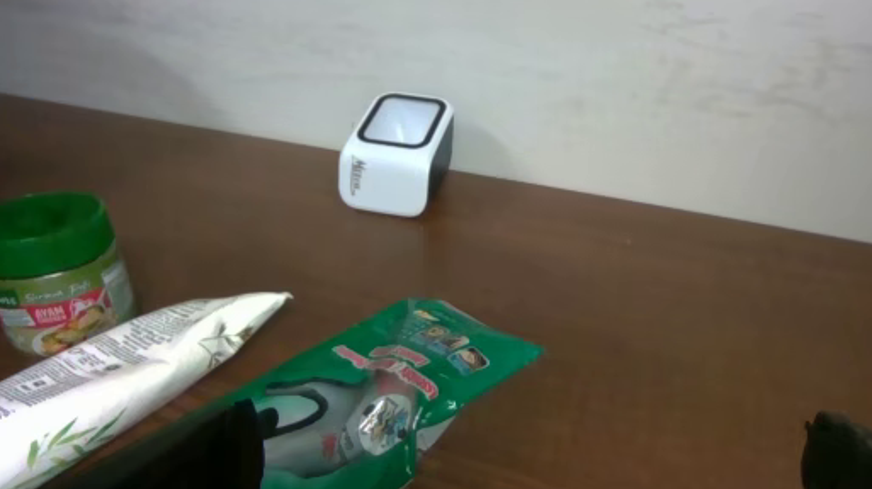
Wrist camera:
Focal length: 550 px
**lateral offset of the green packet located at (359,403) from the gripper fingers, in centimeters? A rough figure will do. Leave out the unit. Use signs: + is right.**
-8

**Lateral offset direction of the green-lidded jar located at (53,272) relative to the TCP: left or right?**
left

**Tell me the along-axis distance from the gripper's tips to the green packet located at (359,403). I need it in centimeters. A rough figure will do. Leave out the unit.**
16

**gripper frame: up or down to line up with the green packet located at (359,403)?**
down

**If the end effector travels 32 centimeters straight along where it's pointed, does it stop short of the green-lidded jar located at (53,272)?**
no

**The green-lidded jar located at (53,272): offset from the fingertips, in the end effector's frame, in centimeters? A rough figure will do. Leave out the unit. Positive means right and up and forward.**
-27, -8, 20

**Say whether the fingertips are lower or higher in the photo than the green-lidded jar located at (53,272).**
lower

